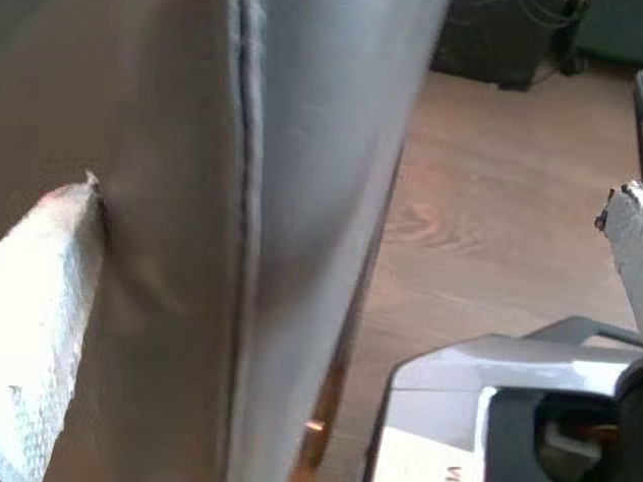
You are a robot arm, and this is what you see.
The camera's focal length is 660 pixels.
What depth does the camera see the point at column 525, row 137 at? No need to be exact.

It's about 1570 millimetres away.

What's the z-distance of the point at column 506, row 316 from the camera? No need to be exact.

1138 millimetres or so.

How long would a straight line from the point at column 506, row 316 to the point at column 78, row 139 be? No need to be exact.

Roughly 907 millimetres.

